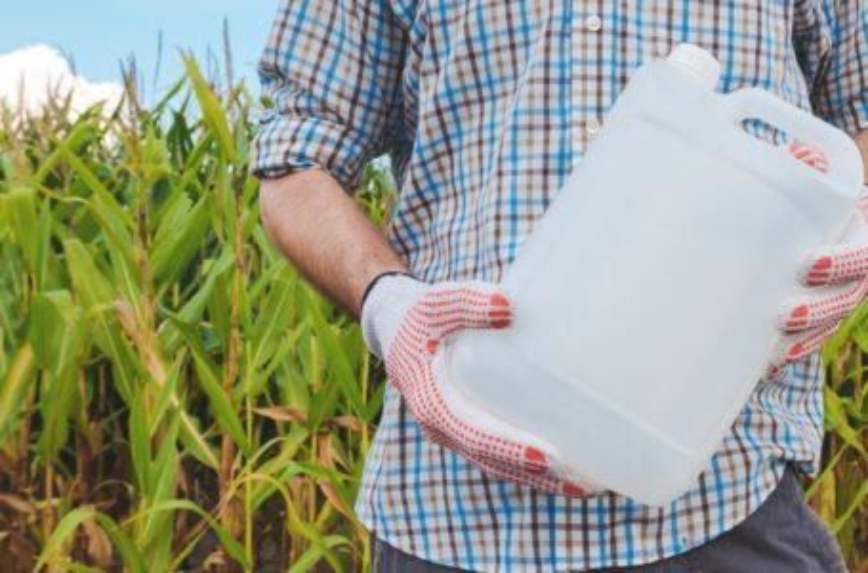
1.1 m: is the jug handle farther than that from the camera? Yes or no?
Yes.
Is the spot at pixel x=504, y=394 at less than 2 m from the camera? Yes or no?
Yes.
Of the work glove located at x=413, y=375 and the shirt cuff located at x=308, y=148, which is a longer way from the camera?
The shirt cuff.
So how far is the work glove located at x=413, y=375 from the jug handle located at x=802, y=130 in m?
~0.35 m.
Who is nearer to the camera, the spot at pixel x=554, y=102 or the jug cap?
The jug cap.
